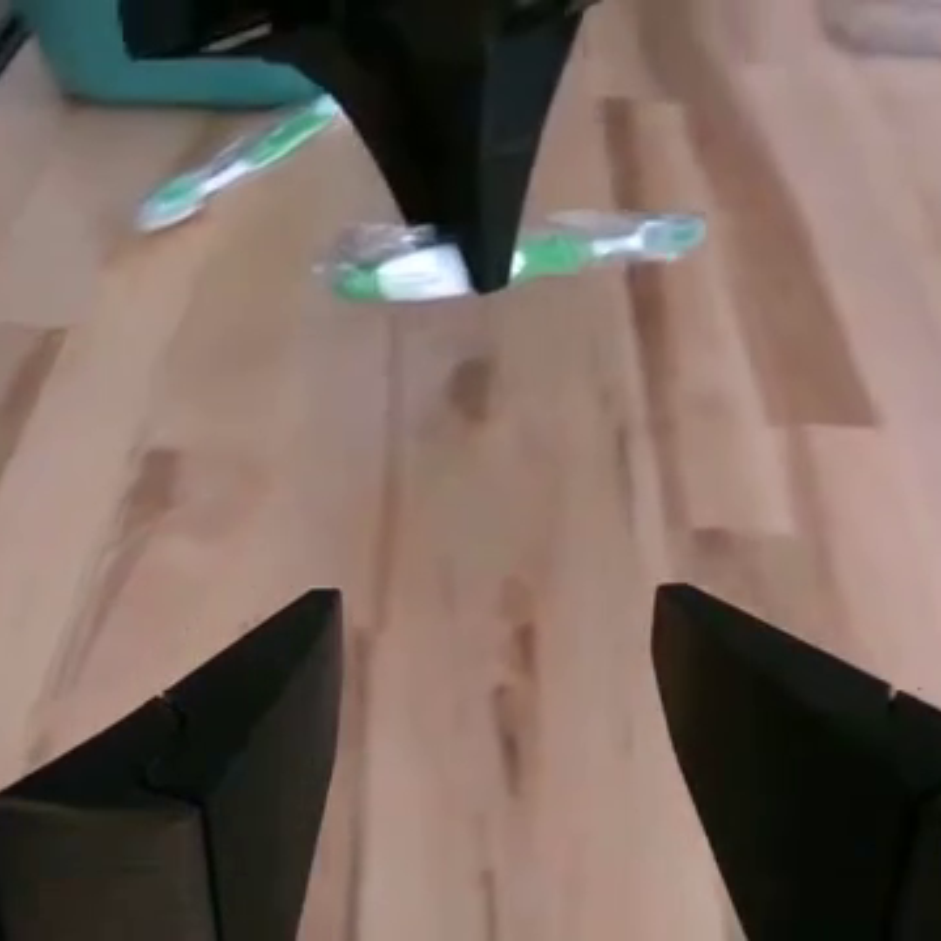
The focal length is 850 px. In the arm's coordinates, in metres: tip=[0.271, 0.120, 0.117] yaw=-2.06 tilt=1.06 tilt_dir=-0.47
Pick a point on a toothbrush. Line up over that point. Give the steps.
Toothbrush: pixel (249, 155)
Going straight down, the gripper lands at: (488, 884)
Error right in the image ≈ -0.102 m
Error up in the image ≈ 0.316 m
Image right, in the arm's axes = (cos(yaw), sin(yaw)) = (cos(-2.06), sin(-2.06)) = (-0.470, -0.883)
Image up, in the arm's axes = (-sin(yaw), cos(yaw)) = (0.883, -0.470)
Move = error right * image right + error up * image up = -0.102 * (-0.470, -0.883) + 0.316 * (0.883, -0.470) = (0.327, -0.058) m
Target = tip + move = (0.271, 0.120) + (0.327, -0.058) = (0.598, 0.062) m
Distance to move = sqrt(0.327^2 + (-0.058)^2) = 0.332 m
Lined up before the move (within 0.02 m)? 0.332 >= 0.02, so no
